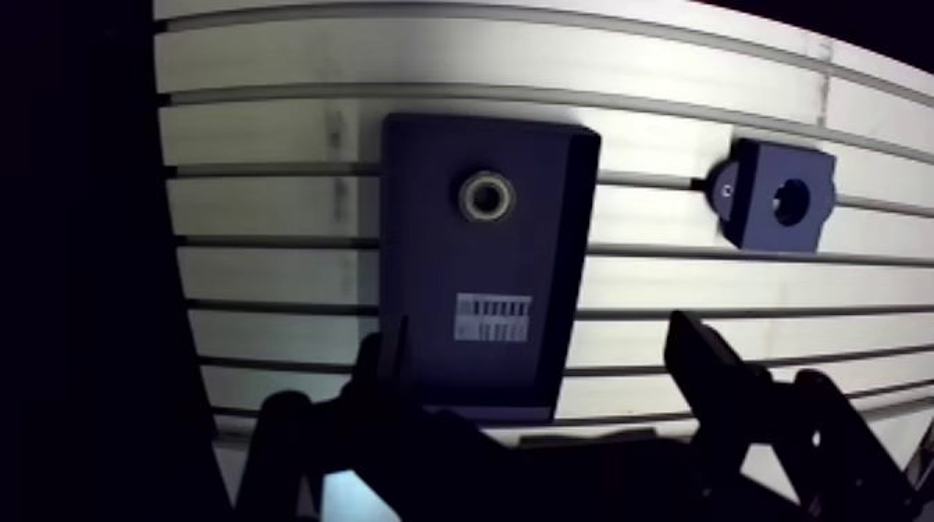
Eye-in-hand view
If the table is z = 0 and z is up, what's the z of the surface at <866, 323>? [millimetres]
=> about 0 millimeters
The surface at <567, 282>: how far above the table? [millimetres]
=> about 15 millimeters
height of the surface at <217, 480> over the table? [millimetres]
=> about 20 millimeters
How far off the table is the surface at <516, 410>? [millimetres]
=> about 28 millimeters
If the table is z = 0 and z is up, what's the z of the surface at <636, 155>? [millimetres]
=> about 0 millimeters
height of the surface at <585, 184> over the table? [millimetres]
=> about 19 millimeters
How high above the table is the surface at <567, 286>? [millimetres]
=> about 16 millimeters
